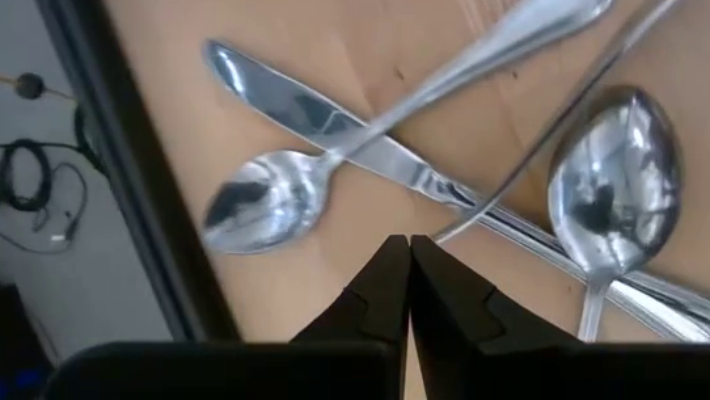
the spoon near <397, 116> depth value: 0.165m
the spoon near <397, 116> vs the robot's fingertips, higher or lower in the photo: Higher
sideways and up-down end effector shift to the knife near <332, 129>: Left 0.028m, then up 0.014m
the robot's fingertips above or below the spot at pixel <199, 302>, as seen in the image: Above
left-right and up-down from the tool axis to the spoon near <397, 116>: Left 0.002m, then up 0.022m
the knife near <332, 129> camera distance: 0.178m
